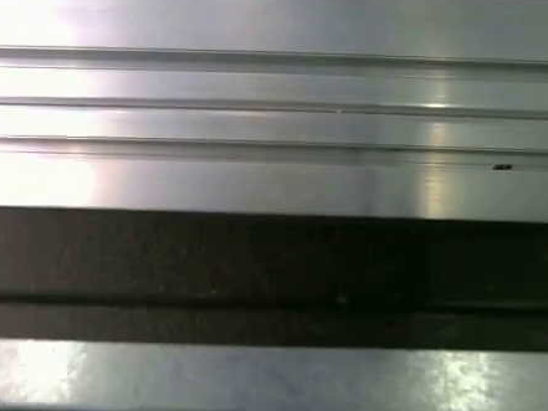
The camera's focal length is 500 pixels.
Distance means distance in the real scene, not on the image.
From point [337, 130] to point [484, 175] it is 7.1 cm.
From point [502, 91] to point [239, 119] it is 12.2 cm.
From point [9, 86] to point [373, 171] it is 17.2 cm.
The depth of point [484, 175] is 22.9 cm.
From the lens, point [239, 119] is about 22.8 cm away.
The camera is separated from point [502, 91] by 23.1 cm.
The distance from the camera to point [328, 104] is 23.0 cm.
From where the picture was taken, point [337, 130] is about 22.9 cm away.
